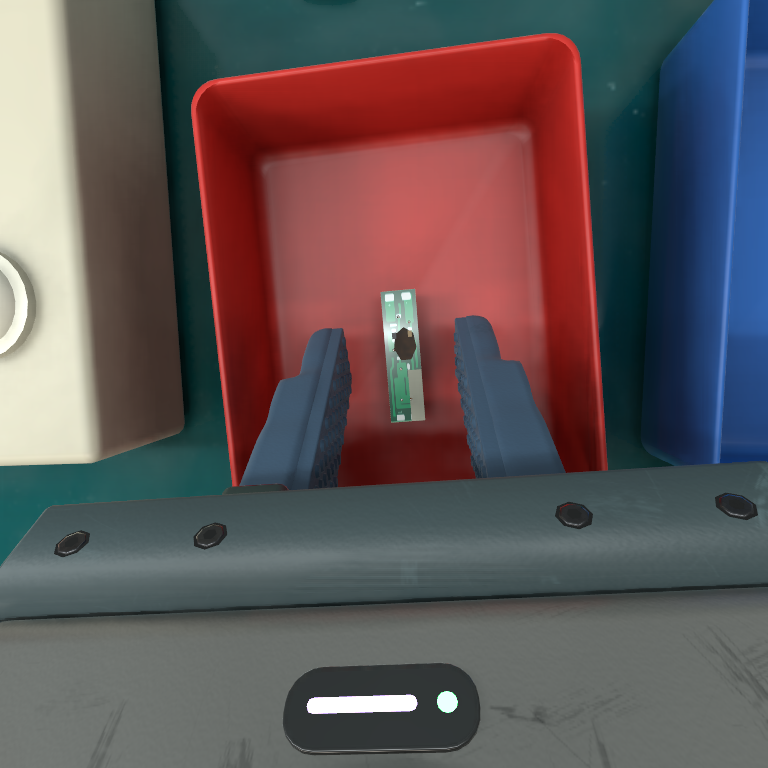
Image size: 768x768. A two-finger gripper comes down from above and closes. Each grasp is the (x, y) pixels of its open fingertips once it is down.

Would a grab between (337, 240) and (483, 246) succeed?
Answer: No

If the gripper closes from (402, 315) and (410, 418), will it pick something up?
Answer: No

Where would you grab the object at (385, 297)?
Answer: [[358, 356], [452, 353]]

